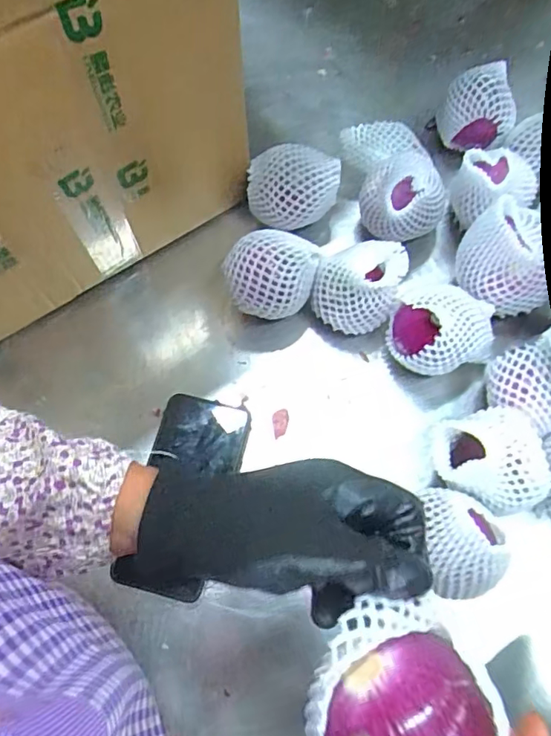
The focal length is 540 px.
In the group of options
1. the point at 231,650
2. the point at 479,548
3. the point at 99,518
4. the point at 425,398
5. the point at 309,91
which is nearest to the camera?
the point at 99,518

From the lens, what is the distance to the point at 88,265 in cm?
52.2

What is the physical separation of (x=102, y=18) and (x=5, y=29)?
0.205ft

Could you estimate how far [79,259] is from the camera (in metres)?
0.506

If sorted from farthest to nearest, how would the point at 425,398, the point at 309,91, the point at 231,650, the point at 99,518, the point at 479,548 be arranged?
the point at 309,91, the point at 425,398, the point at 231,650, the point at 479,548, the point at 99,518

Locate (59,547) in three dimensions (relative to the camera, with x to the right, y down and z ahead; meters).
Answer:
(-0.111, 0.092, 0.279)

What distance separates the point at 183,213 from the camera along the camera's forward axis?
0.562 m

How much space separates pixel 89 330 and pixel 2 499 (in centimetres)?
31.2

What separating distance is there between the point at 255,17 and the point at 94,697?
733 mm

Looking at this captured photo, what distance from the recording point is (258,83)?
64.0 cm

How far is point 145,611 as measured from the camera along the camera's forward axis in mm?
442

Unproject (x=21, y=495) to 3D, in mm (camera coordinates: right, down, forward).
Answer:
(-124, 62, 265)

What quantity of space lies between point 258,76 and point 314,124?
3.63 inches

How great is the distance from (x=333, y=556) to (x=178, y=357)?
0.328 meters

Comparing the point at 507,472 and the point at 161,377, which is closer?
the point at 507,472

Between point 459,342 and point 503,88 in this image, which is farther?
point 503,88

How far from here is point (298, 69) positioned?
0.640 meters

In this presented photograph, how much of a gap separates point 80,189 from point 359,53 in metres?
0.412

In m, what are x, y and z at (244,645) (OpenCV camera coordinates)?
(-0.025, 0.222, 0.434)

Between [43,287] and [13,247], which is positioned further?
[43,287]

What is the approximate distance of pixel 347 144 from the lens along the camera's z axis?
0.558 metres

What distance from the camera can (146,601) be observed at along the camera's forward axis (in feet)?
1.457

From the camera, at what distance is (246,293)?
0.483 metres
